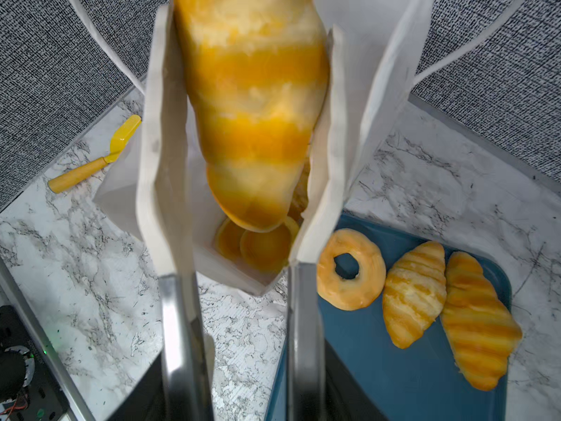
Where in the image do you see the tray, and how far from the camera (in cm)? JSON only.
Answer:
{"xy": [397, 383], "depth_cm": 34.1}

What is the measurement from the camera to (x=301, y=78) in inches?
3.28

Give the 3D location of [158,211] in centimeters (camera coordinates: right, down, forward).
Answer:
(-3.3, 0.0, 6.0)

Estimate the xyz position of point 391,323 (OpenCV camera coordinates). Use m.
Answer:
(0.142, 0.138, 0.336)

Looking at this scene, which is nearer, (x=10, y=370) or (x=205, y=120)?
(x=205, y=120)

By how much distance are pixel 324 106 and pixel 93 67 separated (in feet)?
1.910

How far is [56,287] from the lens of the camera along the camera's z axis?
1.186 feet

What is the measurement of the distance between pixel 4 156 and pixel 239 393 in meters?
0.594

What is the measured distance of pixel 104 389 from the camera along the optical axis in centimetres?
33.0

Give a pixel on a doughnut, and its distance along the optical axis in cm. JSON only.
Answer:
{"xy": [349, 269], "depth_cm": 36.9}

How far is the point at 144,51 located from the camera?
19.58 inches

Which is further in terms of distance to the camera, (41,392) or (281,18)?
(41,392)

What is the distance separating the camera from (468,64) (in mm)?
400

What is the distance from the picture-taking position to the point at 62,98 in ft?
1.371

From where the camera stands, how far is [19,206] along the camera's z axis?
1.287 ft

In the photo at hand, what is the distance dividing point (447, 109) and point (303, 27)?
19.51 inches

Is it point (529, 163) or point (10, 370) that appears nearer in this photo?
point (10, 370)

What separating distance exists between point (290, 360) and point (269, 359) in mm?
327

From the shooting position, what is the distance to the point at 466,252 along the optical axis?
38.8cm
